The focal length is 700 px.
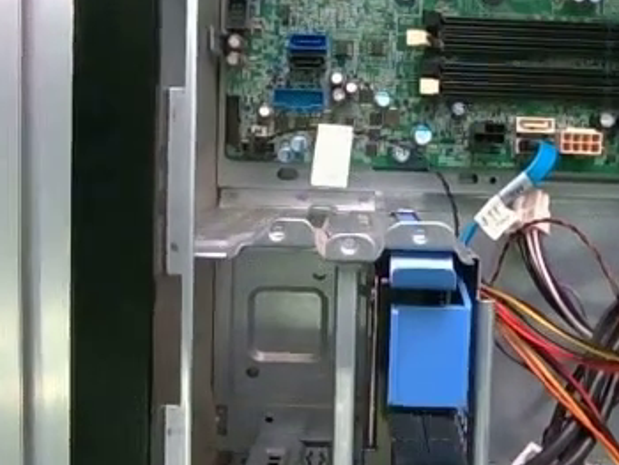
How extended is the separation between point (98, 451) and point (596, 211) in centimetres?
24.6

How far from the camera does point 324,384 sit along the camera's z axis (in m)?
0.34

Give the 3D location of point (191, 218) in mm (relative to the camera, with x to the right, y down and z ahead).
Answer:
(-28, -4, 171)

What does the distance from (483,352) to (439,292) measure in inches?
0.90

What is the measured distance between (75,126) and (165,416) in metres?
0.07

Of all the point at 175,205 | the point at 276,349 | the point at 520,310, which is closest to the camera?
the point at 175,205

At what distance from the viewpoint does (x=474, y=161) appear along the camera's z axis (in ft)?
1.02

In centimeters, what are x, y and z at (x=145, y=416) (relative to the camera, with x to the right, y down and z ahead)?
(-3.8, 4.3, 17.0)

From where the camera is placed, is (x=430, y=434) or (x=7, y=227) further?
(x=7, y=227)

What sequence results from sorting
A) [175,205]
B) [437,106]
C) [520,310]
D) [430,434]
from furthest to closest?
[437,106], [520,310], [175,205], [430,434]

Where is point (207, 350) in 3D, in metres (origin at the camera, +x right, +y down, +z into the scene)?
(-0.046, 0.054, 0.334)

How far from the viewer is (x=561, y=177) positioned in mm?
320

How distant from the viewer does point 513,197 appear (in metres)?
0.26

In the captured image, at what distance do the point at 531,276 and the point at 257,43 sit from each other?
161 mm

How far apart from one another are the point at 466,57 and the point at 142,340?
20.1cm

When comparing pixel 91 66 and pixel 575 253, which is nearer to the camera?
pixel 91 66

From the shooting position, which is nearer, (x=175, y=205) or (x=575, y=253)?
(x=175, y=205)

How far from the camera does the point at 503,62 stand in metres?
0.30

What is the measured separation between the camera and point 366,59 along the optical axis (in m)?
0.31

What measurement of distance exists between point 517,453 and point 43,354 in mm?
235

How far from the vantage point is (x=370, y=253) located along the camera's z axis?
17.8cm

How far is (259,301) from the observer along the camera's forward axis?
343 millimetres

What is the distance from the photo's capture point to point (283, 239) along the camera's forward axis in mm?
179
